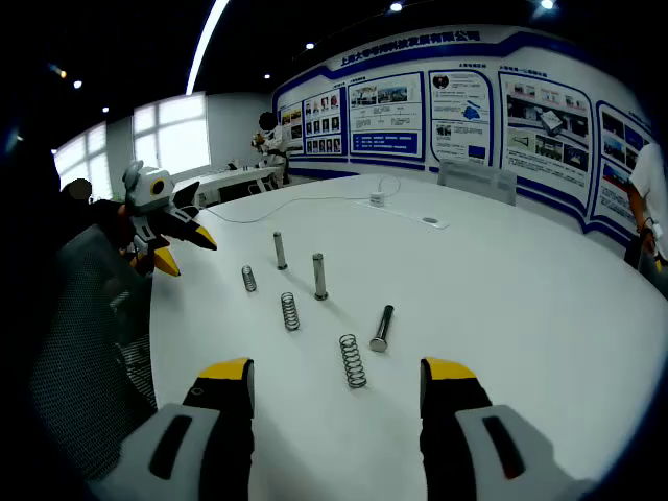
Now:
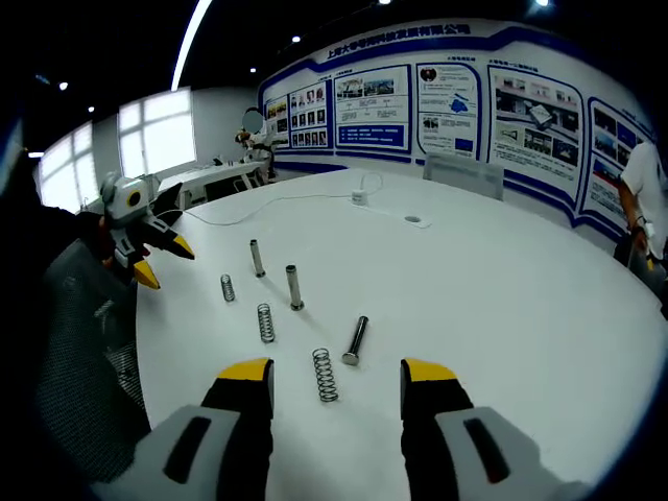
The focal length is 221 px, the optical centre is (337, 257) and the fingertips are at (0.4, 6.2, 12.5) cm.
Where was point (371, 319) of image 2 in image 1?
[395, 309]
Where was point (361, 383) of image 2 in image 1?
[387, 371]
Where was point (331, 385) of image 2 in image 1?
[359, 370]
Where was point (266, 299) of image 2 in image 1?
[289, 289]
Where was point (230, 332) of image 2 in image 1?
[251, 321]
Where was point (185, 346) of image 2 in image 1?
[202, 333]
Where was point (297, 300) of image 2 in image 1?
[322, 290]
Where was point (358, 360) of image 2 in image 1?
[386, 346]
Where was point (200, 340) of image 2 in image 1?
[220, 328]
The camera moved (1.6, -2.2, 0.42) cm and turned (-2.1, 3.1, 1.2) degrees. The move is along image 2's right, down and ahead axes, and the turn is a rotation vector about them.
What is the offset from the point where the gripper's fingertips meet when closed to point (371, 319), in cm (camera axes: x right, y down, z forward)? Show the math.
In image 1: (395, 309)
Lens distortion: small
Corrected for the turn = (395, 309) rotated by (2.1, -3.1, -1.2) degrees = (383, 299)
Disparity in y = 299 - 319 = -20 px
Pixels from centre = 299 - 257 = 42 px
Depth = (focal length * move down - pixels from centre * move ahead) / disparity = (221 * (-2.2) - 42 * 0.42) / (-20) = (-486.2 - 17.64) / (-20) = -503.84 / (-20) = 25.2 cm
Right of the camera ≈ 4.0 cm
Down from the camera ≈ 7.3 cm
From the fingertips = (right, down, depth) - fingertips = (4.0, 7.3, 25.2) - (0.4, 6.2, 12.5) = (3.6, 1.1, 12.7) cm
Between the fingers? no
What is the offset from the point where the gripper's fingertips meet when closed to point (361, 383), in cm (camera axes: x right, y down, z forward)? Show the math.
In image 1: (387, 371)
Lens distortion: too large to triangulate
Depth ≈ 17.7 cm
Right of the camera ≈ 2.2 cm
Down from the camera ≈ 11.4 cm
From the fingertips = (right, down, depth) - fingertips = (2.2, 11.4, 17.7) - (0.4, 6.2, 12.5) = (1.8, 5.2, 5.2) cm
Between the fingers? no
